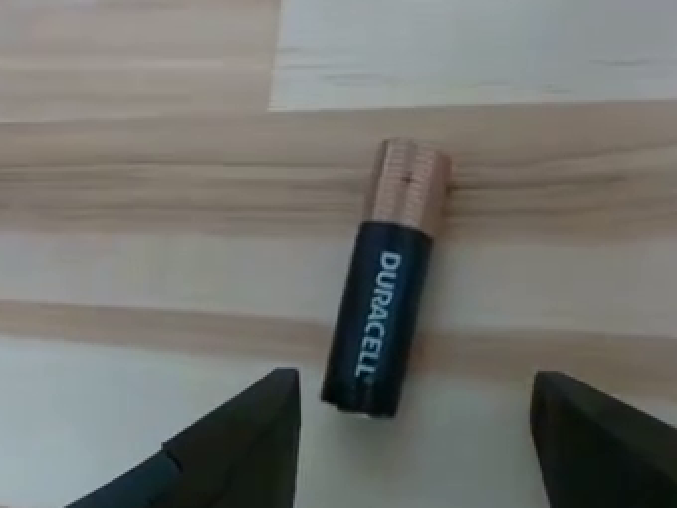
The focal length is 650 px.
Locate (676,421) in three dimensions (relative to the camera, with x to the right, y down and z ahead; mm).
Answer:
(54, 27, 101)

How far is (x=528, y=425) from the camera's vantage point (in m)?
0.107

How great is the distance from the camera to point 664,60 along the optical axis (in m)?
0.117

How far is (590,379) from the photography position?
0.106 m

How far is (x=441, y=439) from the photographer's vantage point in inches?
4.35

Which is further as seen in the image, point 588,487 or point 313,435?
point 313,435

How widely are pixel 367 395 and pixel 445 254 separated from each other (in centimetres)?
3.1

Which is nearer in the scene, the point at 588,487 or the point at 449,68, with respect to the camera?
the point at 588,487

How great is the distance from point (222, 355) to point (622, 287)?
0.245 ft

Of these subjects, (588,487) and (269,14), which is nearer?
(588,487)

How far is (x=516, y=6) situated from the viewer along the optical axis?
0.128 meters

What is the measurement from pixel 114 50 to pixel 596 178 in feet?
0.365

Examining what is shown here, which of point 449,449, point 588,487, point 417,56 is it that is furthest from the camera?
point 417,56

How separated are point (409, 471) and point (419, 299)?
3.0 centimetres

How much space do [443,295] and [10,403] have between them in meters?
0.095

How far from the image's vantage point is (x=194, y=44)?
0.484 ft

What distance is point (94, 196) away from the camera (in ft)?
0.476

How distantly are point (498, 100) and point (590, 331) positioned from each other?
4.7cm

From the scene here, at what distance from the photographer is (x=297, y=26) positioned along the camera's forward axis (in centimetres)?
14.1

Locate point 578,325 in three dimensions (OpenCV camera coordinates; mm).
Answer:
(41, 12, 109)

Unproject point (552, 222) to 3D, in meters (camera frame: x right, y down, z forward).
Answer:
(0.038, -0.006, 0.115)

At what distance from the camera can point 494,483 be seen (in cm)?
10.6

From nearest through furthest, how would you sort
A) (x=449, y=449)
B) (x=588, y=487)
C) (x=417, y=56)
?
(x=588, y=487), (x=449, y=449), (x=417, y=56)
